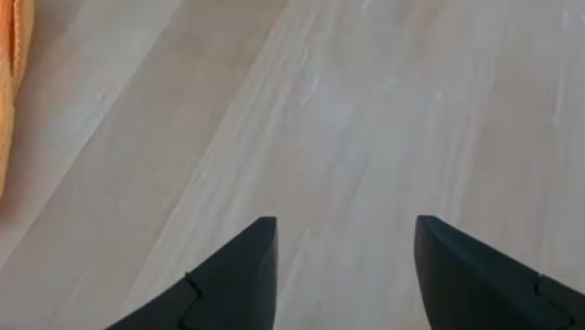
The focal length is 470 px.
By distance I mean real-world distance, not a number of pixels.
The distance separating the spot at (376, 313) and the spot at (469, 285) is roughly seven centimetres.
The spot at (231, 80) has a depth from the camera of nineteen centimetres.
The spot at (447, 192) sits sixteen centimetres from the camera.
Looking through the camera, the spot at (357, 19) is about twenty centimetres away.
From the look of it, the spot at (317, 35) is twenty centimetres from the camera.
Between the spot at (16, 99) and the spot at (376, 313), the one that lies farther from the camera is the spot at (16, 99).
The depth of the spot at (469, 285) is eight centimetres.
